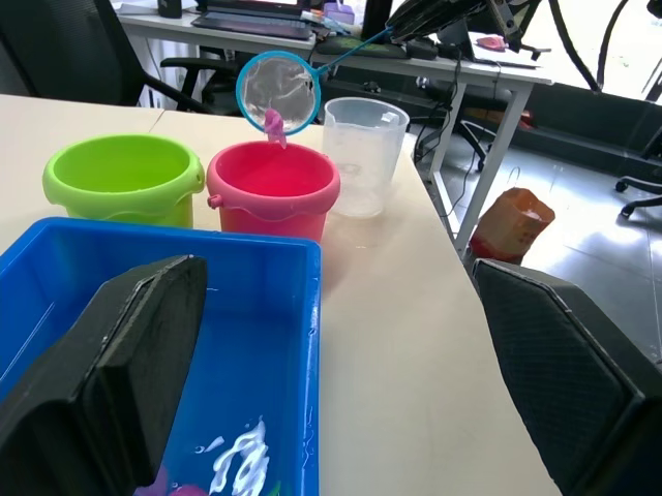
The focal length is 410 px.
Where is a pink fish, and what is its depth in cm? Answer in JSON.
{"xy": [274, 126], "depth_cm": 37.0}
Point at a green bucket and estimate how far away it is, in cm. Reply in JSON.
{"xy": [127, 178], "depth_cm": 37.2}
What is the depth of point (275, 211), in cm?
30.2
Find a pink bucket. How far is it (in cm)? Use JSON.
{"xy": [286, 198], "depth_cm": 30.2}
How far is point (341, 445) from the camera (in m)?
0.247
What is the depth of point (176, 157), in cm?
35.6
